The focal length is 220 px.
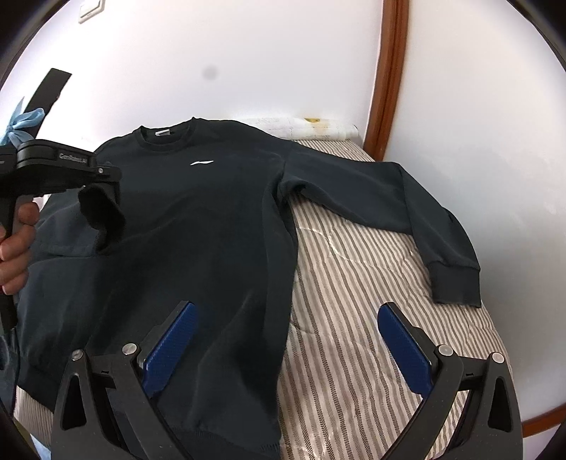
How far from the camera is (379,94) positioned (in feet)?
1.48

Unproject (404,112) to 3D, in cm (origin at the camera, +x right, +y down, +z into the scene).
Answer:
(30.5, -31.9, 43.4)

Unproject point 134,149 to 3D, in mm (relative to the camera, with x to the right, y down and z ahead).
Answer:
(-369, -214, 406)

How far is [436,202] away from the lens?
0.30 metres

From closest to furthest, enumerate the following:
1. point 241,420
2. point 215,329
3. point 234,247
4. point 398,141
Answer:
point 241,420, point 215,329, point 234,247, point 398,141

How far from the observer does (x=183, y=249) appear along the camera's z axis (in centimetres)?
22.3

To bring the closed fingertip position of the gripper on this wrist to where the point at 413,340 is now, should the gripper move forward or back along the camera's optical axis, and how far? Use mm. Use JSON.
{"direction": "back", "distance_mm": 58}

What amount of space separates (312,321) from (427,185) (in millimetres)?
436

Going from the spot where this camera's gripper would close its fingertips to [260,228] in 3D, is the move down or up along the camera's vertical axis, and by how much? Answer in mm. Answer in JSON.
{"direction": "up", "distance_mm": 46}

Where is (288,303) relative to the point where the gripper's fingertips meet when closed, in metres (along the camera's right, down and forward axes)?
(0.001, 0.020, 0.049)

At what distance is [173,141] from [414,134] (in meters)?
0.58

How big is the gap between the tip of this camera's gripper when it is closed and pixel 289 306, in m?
0.05

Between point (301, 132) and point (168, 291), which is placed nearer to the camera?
point (168, 291)

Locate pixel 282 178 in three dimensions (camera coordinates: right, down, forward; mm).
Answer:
(-5, -85, 307)

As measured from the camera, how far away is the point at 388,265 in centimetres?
23.4

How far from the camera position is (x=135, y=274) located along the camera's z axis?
19.2 cm

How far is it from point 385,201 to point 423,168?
22.4cm

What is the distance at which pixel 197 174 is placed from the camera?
13.40 inches

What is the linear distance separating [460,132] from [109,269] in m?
0.61

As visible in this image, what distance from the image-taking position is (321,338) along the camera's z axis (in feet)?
0.55

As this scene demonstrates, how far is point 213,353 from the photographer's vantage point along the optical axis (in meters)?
0.14

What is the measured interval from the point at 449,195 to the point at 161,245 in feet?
1.70

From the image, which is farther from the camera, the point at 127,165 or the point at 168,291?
the point at 127,165

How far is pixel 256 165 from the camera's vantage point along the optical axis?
35.7 cm

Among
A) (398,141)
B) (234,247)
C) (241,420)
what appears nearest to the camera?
(241,420)

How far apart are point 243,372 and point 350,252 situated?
6.65 inches
